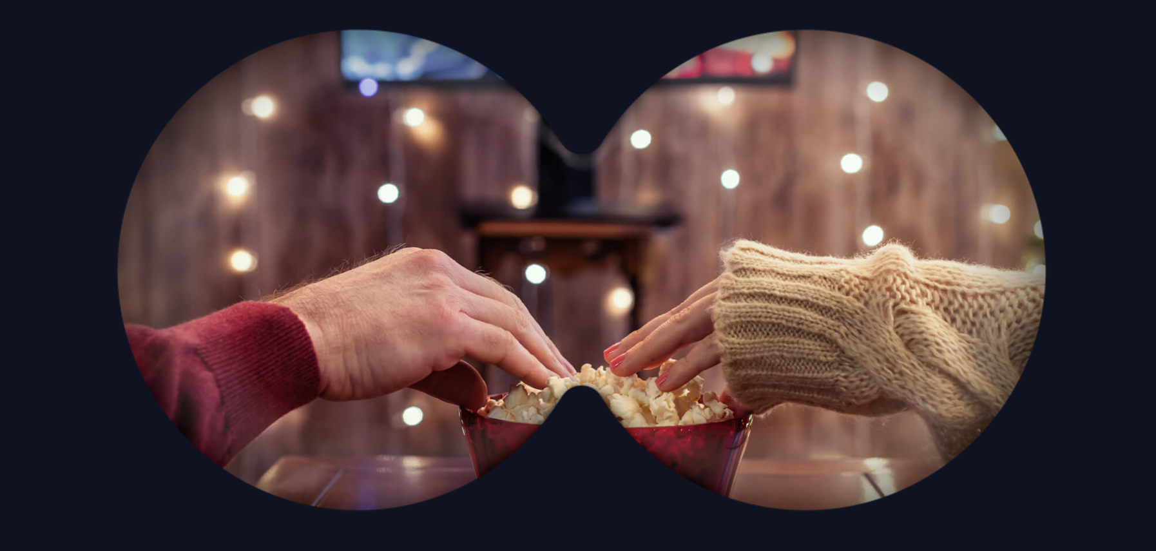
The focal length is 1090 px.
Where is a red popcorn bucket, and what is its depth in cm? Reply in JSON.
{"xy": [662, 443], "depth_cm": 72.6}
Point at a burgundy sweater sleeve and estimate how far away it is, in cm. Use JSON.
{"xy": [229, 373], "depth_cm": 69.8}
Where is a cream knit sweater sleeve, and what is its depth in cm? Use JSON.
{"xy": [876, 335], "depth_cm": 68.5}
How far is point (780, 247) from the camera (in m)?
0.722
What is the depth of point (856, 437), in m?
0.744
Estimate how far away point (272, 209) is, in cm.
72.7
